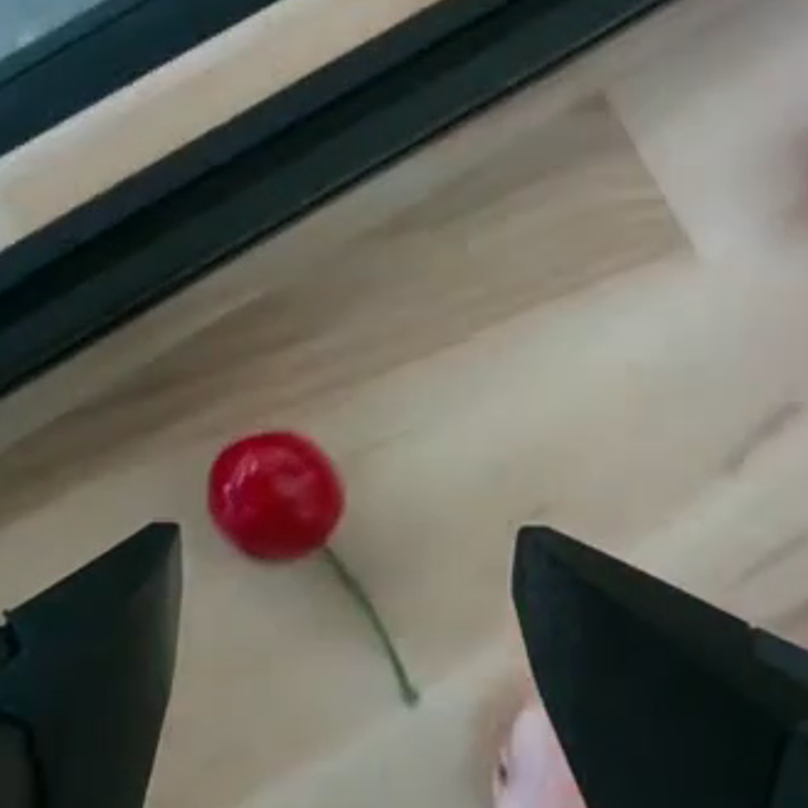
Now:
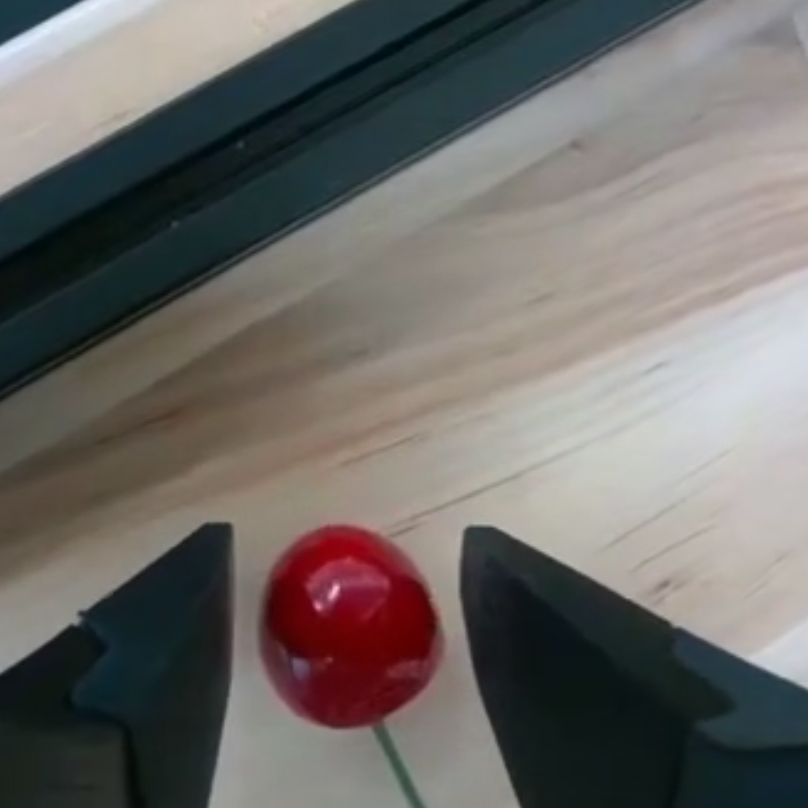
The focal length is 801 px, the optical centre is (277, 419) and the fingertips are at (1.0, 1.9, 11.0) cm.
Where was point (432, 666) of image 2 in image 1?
[336, 516]
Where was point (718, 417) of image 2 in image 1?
[570, 380]
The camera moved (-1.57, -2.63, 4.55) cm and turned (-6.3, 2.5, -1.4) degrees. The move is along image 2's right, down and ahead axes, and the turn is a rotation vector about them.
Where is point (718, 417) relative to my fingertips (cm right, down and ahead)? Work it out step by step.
Same point in image 1: (570, 380)
Lens distortion: small
Without the rotation = (570, 380) rotated by (6.3, -2.5, 1.4) degrees = (536, 299)
Shift in x = 536 - 718 = -182 px
Pixels from centre = 536 - 277 = 259 px
Depth = (focal length × move right - pixels from centre × move ahead) / shift = (801 × (-1.57) - 259 × 4.55) / (-182) = (-1257.57 - 1178.45) / (-182) = -2436.02 / (-182) = 13.4 cm
Right of the camera = (x - centre x) × depth / focal length = (718 - 277) × 13.4 / 801 = 7.4 cm
Down from the camera = (y - centre y) × depth / focal length = (417 - 419) × 13.4 / 801 = 0.0 cm
From the fingertips = (right, down, depth) - fingertips = (7.4, 0.0, 13.4) - (1.0, 1.9, 11.0) = (6.4, -1.9, 2.4) cm
Would the fingertips close on that exact spot? no
